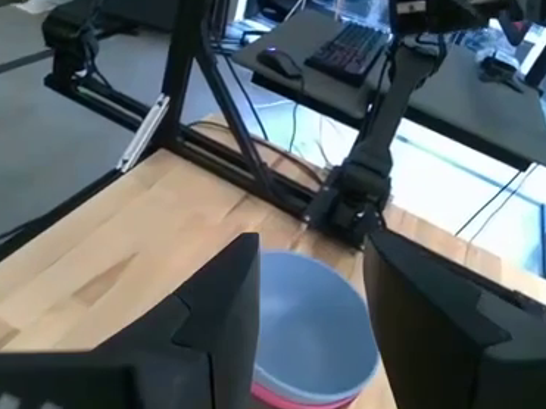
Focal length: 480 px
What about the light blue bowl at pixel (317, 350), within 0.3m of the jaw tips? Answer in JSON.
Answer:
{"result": false}
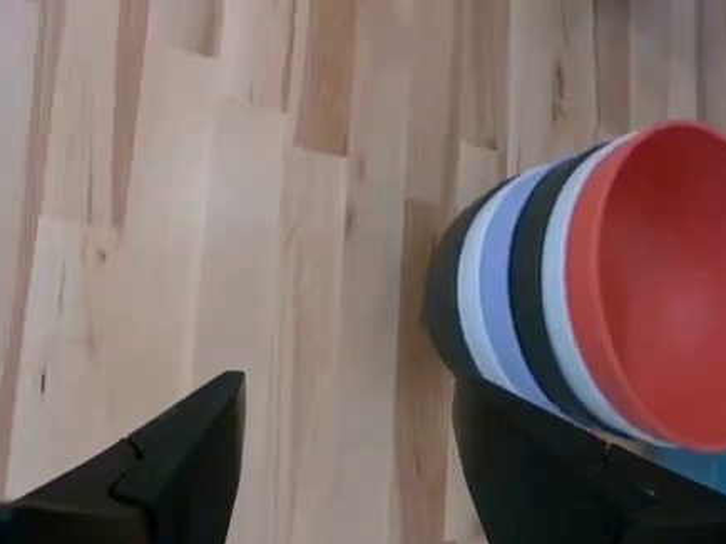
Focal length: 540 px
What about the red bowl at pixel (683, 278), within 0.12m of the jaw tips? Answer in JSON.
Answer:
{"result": false}
